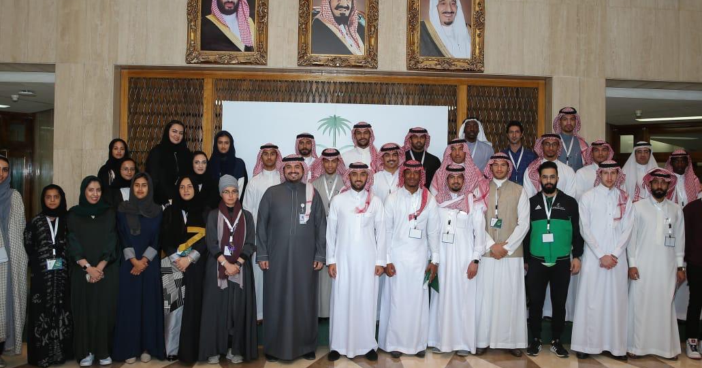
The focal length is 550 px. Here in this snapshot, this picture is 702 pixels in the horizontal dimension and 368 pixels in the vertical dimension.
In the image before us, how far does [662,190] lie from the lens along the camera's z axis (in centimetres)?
458

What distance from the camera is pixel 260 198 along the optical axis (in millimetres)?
5274

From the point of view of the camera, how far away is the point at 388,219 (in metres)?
4.64

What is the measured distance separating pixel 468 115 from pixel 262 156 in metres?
2.55

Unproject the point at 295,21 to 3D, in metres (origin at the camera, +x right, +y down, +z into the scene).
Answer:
(-0.62, -1.83, 6.17)

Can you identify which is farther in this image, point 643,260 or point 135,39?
point 135,39

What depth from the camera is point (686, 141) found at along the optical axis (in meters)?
9.60

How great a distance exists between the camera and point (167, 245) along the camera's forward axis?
435 cm

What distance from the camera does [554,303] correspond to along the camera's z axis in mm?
4630

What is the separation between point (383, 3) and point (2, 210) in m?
4.22

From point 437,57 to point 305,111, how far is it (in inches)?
64.3

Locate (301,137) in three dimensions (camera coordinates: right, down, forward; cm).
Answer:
(-47, -45, 529)

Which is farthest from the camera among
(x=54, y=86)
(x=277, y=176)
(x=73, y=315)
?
(x=54, y=86)

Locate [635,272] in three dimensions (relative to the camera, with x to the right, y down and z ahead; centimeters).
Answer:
(241, 75, 457)

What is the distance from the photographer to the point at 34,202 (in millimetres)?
10503

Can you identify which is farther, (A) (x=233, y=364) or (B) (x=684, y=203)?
(B) (x=684, y=203)

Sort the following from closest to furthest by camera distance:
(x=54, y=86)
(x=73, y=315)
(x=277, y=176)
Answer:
(x=73, y=315) → (x=277, y=176) → (x=54, y=86)

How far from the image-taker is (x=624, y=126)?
1021cm

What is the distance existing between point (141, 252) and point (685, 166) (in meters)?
5.18

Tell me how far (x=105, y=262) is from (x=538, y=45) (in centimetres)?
503

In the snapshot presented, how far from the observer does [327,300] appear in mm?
5174

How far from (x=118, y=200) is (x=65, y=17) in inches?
104
